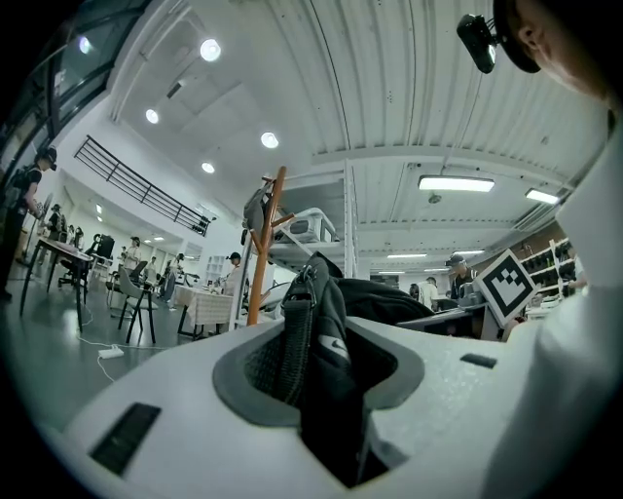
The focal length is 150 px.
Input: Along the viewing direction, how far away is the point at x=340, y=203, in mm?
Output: ~1052 mm
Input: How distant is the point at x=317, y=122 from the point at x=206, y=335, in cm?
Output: ~333.5 cm
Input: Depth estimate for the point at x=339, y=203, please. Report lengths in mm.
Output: ~1053 mm
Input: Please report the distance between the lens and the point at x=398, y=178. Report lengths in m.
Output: ~1.941 m
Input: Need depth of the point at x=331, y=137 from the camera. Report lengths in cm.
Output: ~150.3 cm
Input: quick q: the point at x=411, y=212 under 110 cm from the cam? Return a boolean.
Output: false
